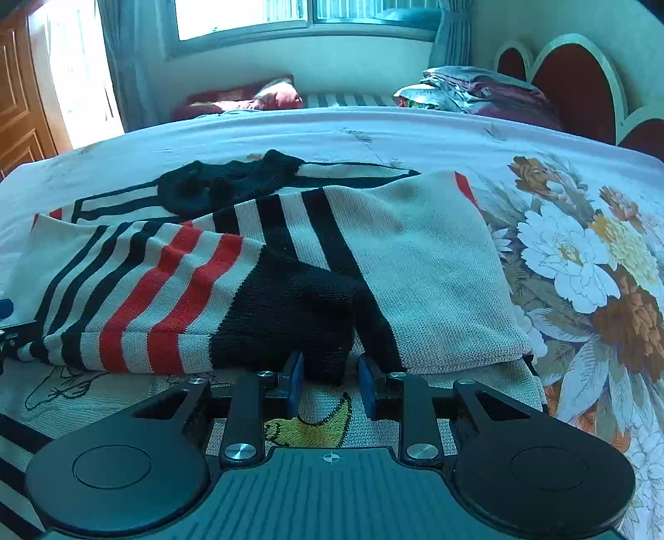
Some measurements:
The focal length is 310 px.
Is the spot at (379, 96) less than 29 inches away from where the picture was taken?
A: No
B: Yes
A
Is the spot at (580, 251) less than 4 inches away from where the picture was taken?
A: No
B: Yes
A
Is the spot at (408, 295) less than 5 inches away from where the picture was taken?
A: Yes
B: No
B
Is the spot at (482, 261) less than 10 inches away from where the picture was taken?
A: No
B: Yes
B
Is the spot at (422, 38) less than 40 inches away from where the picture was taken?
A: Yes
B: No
B
